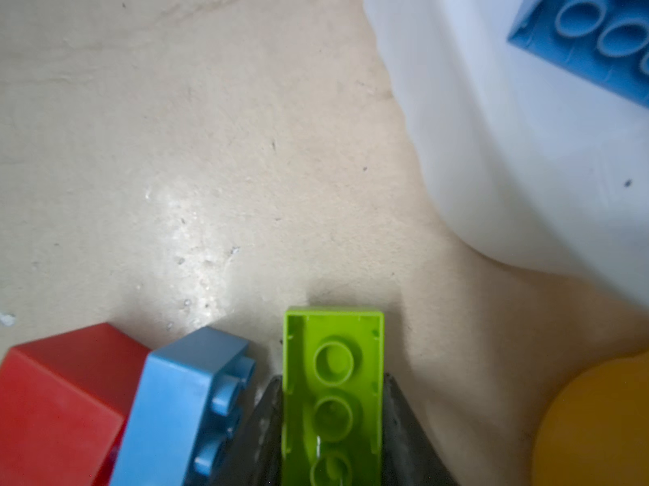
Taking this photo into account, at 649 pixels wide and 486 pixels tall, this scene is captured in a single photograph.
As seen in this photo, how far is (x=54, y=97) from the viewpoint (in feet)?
0.381

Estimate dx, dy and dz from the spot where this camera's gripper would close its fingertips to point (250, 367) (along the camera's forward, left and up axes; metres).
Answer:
(0.002, 0.027, 0.008)

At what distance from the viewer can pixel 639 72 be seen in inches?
3.72

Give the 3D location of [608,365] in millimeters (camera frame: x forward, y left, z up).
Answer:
(87, -93, -37)

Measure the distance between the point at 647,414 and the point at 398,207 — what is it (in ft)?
0.273

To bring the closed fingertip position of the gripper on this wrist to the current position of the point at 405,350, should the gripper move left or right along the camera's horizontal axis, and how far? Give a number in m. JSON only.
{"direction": "right", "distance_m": 0.029}

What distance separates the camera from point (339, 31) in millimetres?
112

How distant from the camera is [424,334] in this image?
0.103 m

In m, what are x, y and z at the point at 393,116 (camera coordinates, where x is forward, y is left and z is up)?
(0.108, -0.028, 0.048)

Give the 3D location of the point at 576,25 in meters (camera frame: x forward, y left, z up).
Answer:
(0.088, -0.085, 0.068)

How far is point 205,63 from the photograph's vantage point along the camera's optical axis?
0.373 feet

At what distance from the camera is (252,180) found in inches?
4.34

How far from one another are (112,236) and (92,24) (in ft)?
0.281

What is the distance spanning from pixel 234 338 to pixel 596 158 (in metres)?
0.151

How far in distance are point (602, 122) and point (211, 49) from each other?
0.514 ft

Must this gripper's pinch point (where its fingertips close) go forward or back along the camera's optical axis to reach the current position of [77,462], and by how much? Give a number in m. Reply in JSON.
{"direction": "back", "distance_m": 0.017}

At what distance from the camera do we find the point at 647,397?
0.068 metres

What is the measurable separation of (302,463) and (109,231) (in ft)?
0.354

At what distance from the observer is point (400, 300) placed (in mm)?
104

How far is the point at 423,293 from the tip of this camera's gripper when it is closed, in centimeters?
4.9

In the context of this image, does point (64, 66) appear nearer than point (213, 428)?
No

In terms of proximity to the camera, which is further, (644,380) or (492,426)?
(492,426)

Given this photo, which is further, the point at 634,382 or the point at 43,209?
the point at 43,209

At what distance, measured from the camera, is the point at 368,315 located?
0.084 m

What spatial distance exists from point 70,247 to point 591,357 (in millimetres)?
203
